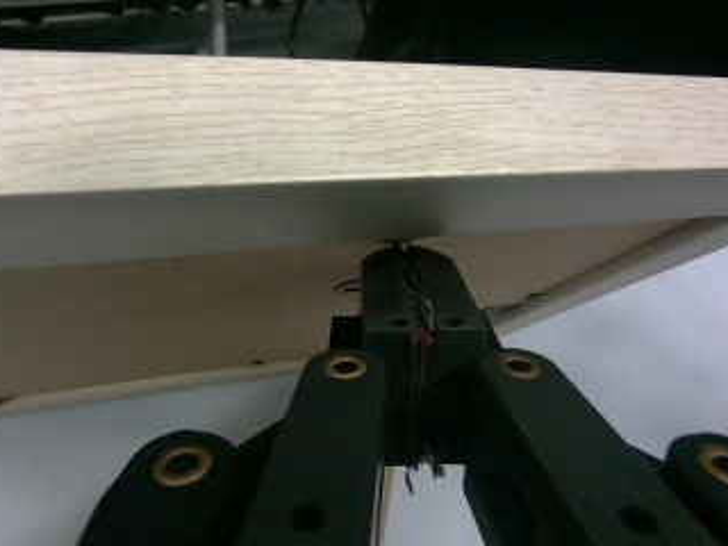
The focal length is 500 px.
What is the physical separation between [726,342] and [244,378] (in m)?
0.30

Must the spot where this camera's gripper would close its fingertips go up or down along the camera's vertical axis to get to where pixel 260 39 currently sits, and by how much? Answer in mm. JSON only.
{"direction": "up", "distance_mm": 945}

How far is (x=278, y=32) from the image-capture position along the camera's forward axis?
2.05m

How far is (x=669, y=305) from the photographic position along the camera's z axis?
0.33 metres

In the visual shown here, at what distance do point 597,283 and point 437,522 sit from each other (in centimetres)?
12.2

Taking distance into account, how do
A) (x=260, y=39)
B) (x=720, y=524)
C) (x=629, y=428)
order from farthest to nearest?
1. (x=260, y=39)
2. (x=629, y=428)
3. (x=720, y=524)

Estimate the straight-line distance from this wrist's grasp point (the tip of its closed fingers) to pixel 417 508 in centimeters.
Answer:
13.9

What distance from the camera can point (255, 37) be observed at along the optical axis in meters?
1.98

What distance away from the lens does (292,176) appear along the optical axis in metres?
0.07

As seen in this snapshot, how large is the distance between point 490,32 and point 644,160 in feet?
4.59

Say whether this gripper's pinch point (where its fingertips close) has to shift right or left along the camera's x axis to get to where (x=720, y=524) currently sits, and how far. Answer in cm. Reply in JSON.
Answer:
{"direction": "right", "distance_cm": 2.6}

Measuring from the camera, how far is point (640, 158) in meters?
0.10

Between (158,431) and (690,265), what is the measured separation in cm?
37.3

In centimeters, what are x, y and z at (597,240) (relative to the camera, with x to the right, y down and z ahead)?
(8.0, -1.1, 17.0)

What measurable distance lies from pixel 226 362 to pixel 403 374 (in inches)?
6.39

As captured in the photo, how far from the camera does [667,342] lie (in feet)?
1.01

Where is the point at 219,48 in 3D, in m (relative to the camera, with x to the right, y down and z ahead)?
(-0.488, -0.756, 1.653)

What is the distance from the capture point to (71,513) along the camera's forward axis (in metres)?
0.19

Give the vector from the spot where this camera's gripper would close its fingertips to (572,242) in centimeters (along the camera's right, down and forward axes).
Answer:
(6.2, -1.8, 5.3)

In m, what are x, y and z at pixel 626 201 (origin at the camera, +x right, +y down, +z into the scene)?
(0.057, -0.016, 0.107)

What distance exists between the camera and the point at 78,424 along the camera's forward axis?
214 mm

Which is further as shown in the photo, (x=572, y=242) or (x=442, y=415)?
(x=572, y=242)

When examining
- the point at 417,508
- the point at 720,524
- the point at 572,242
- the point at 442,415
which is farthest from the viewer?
the point at 417,508

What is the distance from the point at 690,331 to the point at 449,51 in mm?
1319

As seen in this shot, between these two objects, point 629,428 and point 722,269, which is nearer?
point 629,428

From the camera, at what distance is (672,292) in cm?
34.4
